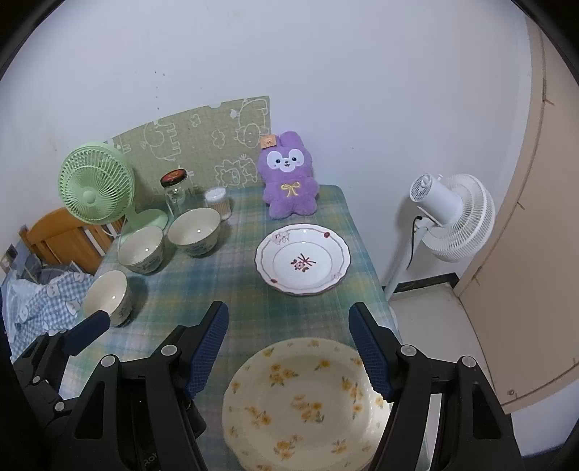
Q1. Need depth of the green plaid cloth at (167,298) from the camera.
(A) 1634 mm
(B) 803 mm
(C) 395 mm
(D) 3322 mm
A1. (C)

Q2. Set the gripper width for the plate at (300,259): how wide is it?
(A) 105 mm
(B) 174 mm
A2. (B)

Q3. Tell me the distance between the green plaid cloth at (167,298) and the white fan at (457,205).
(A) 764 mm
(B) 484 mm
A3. (A)

